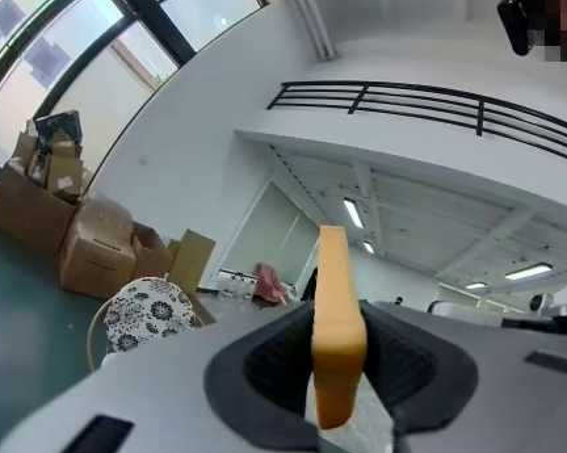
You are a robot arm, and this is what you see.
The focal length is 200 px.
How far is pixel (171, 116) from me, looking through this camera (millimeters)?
Around 2226 mm.
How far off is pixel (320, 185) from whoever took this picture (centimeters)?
381.3 cm or so.
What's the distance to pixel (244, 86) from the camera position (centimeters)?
Depth: 267.5 cm.
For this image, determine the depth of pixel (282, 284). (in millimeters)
It's 5673 mm away.
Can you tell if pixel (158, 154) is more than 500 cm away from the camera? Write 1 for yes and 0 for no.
0
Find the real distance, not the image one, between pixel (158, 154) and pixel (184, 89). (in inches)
Straight line: 34.6 in.
